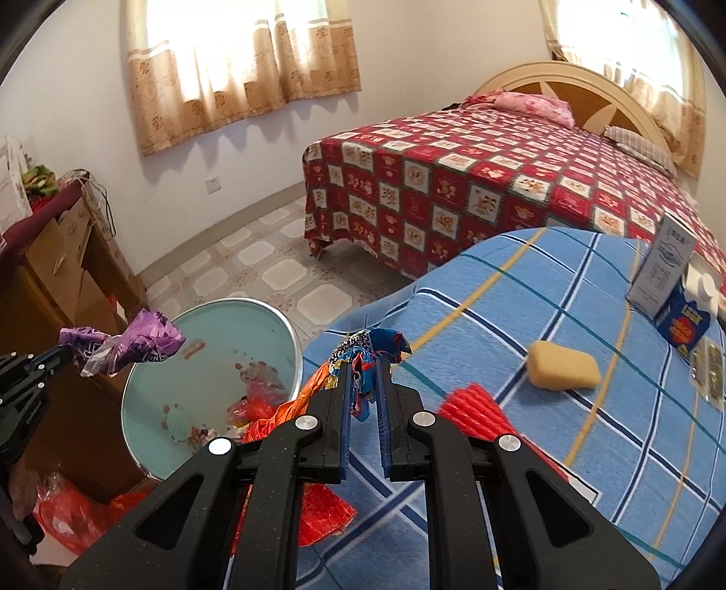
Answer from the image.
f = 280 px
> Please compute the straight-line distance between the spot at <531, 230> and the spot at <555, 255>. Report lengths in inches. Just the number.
2.4
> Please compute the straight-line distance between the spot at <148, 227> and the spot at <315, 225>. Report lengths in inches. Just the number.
40.6
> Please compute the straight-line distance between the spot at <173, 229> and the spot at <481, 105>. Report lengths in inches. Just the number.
88.1
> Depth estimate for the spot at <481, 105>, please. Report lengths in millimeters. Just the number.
1541
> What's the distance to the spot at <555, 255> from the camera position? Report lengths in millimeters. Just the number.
290
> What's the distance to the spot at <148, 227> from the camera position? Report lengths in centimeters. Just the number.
124.0
